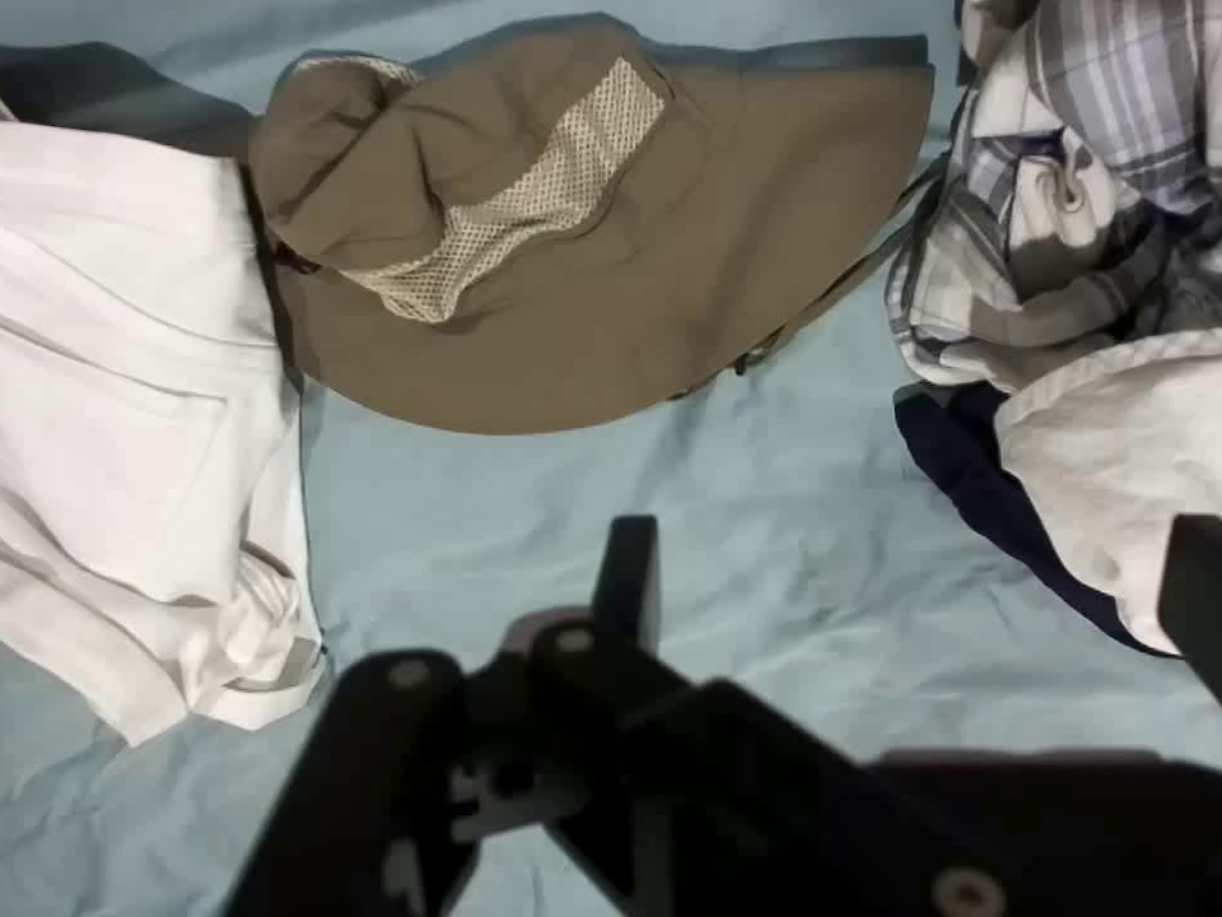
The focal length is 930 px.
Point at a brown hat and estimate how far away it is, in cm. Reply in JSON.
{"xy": [564, 214], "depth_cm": 43.6}
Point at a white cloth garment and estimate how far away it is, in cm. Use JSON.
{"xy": [111, 431], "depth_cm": 44.0}
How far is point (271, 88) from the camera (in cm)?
41.4
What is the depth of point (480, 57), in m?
0.382
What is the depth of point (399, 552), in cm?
57.4
